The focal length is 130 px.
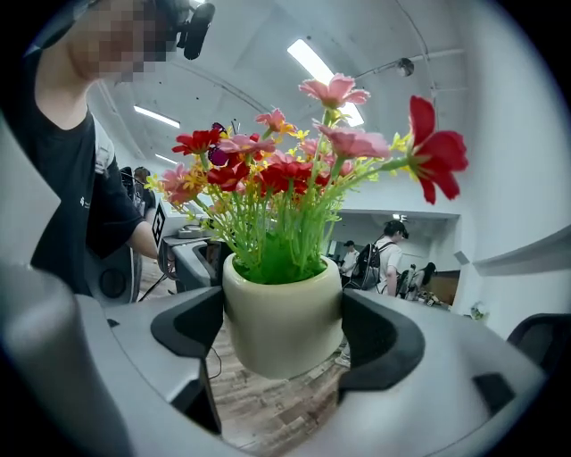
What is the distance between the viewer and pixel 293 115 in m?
2.186

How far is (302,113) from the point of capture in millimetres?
2099

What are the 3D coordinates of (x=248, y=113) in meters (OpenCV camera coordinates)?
(-0.799, -2.508, 2.516)

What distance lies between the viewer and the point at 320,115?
2006 millimetres

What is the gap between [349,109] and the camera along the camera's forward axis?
1236 millimetres

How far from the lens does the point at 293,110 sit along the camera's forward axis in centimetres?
206.3

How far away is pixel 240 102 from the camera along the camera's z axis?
2215 mm

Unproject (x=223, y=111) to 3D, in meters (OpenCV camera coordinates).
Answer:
(-1.435, -2.698, 2.504)

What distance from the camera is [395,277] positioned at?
1.046 meters

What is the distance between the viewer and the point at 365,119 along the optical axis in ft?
5.135

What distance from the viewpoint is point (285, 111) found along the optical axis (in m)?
2.118
